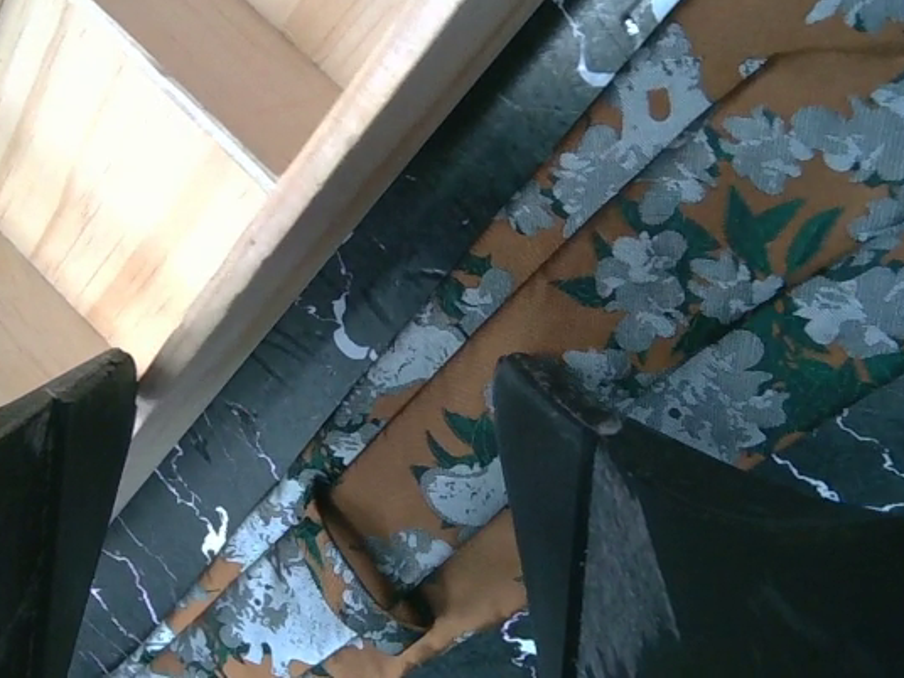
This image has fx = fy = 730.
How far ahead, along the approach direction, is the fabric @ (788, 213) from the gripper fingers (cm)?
0.5 centimeters.

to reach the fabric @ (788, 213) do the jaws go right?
Yes.

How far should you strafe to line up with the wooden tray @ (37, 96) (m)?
0.075 meters left.

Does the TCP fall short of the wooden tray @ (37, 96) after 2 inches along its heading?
Yes.

